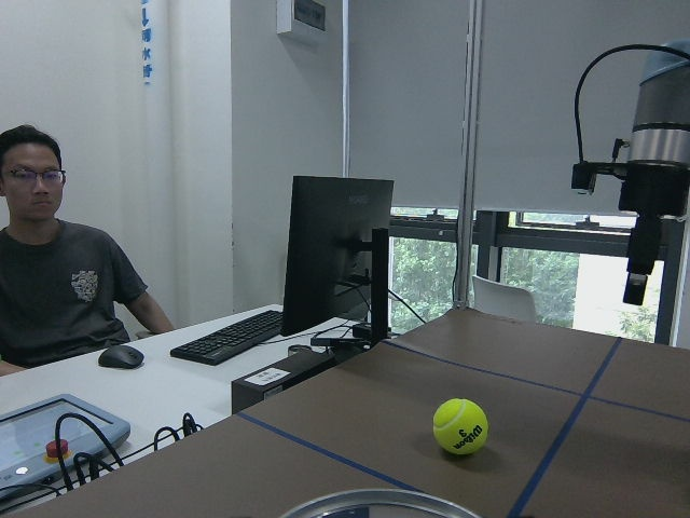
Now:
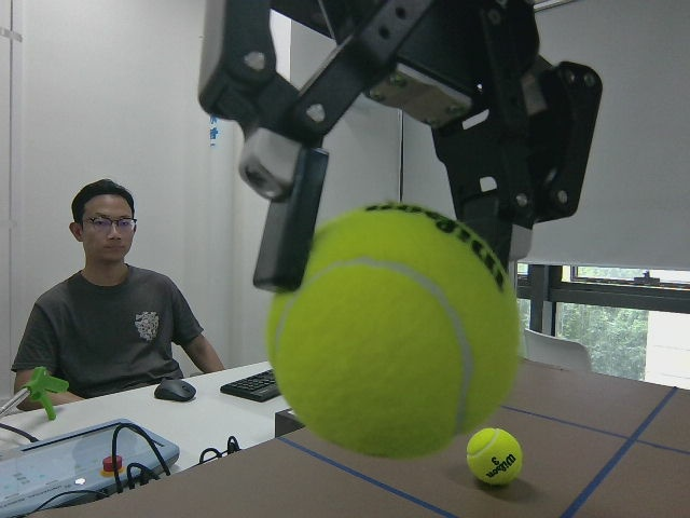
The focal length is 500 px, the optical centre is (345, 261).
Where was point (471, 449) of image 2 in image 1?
[438, 421]
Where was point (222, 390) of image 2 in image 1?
[172, 354]
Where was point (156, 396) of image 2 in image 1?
[101, 364]
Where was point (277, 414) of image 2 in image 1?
[233, 383]
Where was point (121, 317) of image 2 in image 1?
[55, 278]
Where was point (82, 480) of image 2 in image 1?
[24, 469]
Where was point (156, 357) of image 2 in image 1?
[98, 318]
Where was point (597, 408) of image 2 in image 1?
[550, 363]
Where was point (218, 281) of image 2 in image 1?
[160, 232]
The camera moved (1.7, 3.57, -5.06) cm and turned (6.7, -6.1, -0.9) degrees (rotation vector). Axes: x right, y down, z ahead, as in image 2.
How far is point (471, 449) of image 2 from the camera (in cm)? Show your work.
Same point in image 1: (438, 421)
Lens distortion: small
Corrected for the turn = (438, 421) rotated by (-6.7, 6.1, 0.9) degrees = (497, 496)
Disparity in y = 496 - 449 = 47 px
Pixels from centre = 496 - 261 = 235 px
Depth = (focal length × move down - pixels from centre × move ahead) / disparity = (500 × 3.57 - 235 × (-5.06)) / 47 = (1785 - (-1189.1)) / 47 = 2974.1 / 47 = 63.3 cm
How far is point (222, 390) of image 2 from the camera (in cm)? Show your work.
Same point in image 1: (172, 354)
Lens distortion: small
Corrected for the turn = (172, 354) rotated by (-6.7, 6.1, 0.9) degrees = (224, 410)
Disparity in y = 410 - 390 = 20 px
Pixels from centre = 410 - 261 = 149 px
Depth = (focal length × move down - pixels from centre × move ahead) / disparity = (500 × 3.57 - 149 × (-5.06)) / 20 = (1785 - (-753.94)) / 20 = 2538.94 / 20 = 126.9 cm
